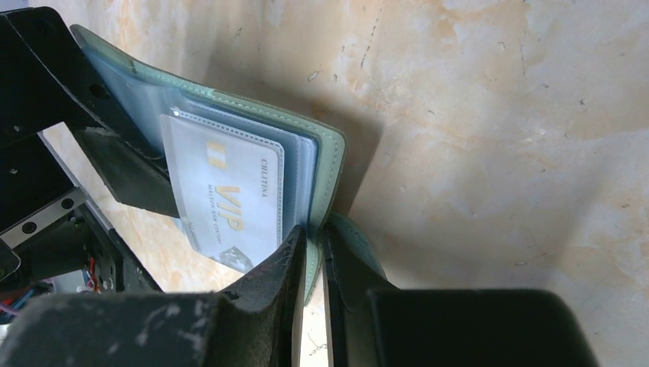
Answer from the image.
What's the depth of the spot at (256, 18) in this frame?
16.6 cm from the camera.
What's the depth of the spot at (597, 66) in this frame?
8.4 cm from the camera.
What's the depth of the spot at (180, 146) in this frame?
14.1 cm from the camera.
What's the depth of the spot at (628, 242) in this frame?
8.5 cm from the camera.
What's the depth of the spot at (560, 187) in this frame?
9.3 cm from the camera.
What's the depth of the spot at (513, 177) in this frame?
10.1 cm from the camera.
